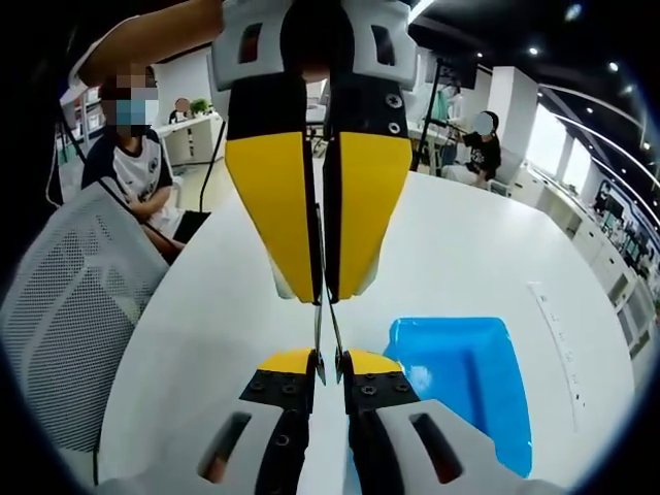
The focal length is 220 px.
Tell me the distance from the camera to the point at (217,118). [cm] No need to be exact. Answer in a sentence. Its depth is about 244 cm.
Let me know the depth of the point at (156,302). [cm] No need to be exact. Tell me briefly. Around 19 cm.
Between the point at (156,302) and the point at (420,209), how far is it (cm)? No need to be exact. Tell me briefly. About 47 cm.
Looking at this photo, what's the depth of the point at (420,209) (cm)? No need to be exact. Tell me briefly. 41 cm or so.
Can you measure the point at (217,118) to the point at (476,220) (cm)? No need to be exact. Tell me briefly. About 344 cm.
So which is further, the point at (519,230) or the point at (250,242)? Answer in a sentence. It's the point at (519,230).
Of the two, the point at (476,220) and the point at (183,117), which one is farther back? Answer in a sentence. The point at (183,117), it's more distant.
